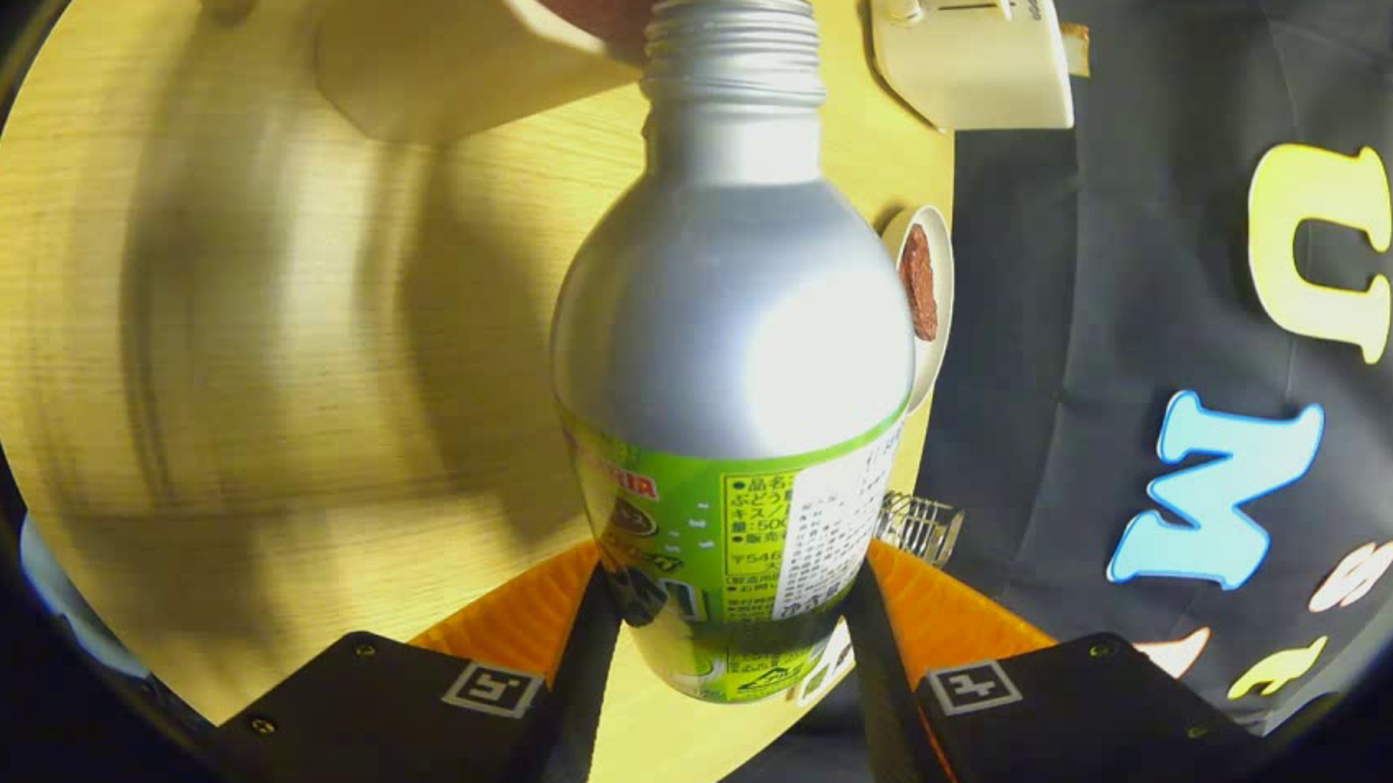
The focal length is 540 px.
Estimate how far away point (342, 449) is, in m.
0.146
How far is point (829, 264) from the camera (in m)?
0.075
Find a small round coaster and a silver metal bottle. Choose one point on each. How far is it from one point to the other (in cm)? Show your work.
Small round coaster: at (921, 287), depth ≈ 48.1 cm
Silver metal bottle: at (734, 328), depth ≈ 7.0 cm
Offset in the image plane ≈ 18.0 cm
Depth offset = 48.1 − 7.0 = 41.1 cm
Straight-line distance = √(offset in the image plane² + depth offset²) = √(18.0² + 41.1²) = 44.9 cm
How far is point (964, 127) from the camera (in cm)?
50.2
